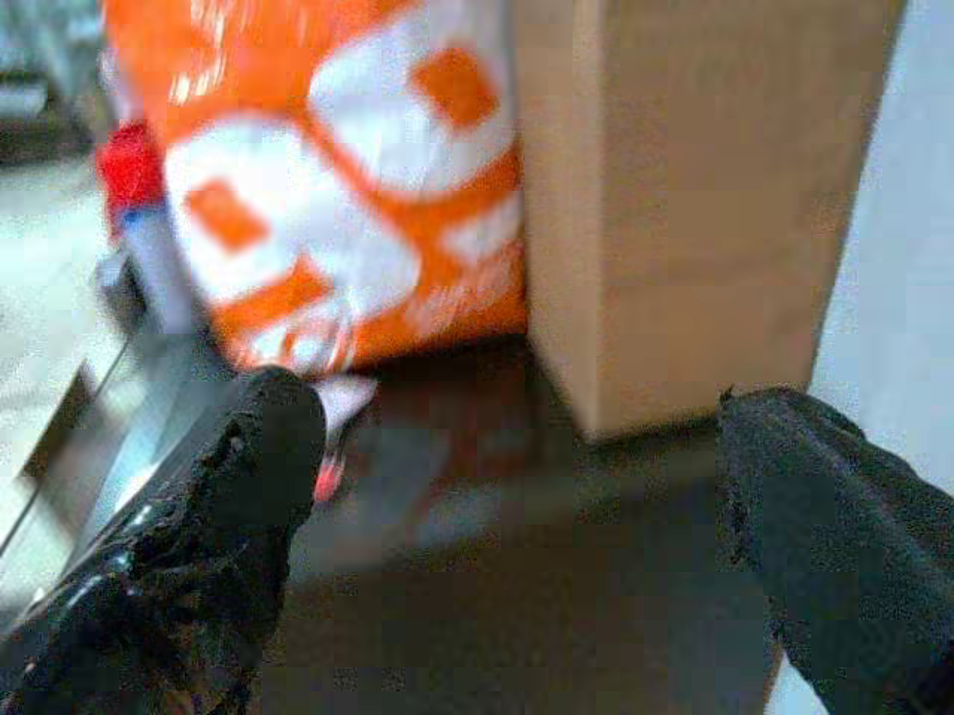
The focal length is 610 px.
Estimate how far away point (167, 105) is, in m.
0.431
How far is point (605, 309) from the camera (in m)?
0.374
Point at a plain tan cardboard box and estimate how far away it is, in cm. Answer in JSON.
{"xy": [701, 194], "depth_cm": 34.2}
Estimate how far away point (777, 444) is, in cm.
8.4
